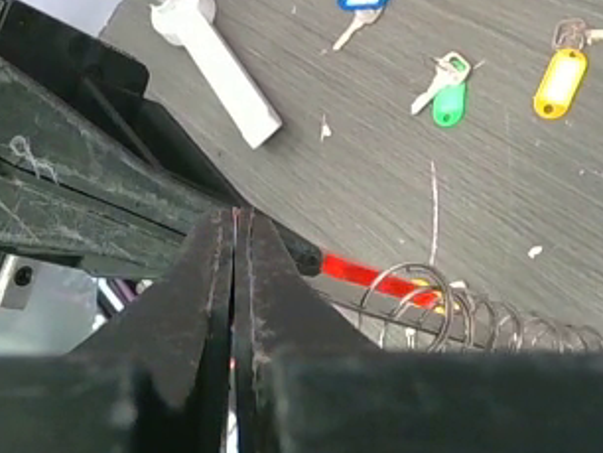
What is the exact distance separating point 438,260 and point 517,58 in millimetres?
149

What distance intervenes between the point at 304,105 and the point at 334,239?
4.61 inches

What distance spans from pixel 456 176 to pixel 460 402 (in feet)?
1.688

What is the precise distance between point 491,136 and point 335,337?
46.5 cm

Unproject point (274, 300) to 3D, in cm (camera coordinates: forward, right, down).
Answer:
(9.9, -0.3, 0.9)

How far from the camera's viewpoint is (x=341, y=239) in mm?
580

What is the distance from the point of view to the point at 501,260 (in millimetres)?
511

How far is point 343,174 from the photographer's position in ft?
1.935

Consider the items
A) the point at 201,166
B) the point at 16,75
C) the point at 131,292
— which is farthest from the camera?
the point at 131,292

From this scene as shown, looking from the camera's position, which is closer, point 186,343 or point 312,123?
point 186,343

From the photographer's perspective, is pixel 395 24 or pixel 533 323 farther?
pixel 395 24

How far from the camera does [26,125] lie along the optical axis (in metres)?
0.156

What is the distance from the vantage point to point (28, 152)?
0.513 ft

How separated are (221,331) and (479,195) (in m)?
0.455

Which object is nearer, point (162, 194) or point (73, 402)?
point (73, 402)

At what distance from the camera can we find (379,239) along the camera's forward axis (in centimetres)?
56.2

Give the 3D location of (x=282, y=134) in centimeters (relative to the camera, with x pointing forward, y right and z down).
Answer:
(63.0, -1.6, -7.5)

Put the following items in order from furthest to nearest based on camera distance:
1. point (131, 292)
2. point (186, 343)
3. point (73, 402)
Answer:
point (131, 292)
point (186, 343)
point (73, 402)

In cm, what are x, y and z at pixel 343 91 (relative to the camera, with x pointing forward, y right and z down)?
(60.6, 3.3, -10.7)

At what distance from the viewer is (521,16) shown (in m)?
0.536

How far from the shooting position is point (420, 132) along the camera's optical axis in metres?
0.561

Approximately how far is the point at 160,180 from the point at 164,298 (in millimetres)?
65

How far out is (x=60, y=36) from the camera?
0.633ft
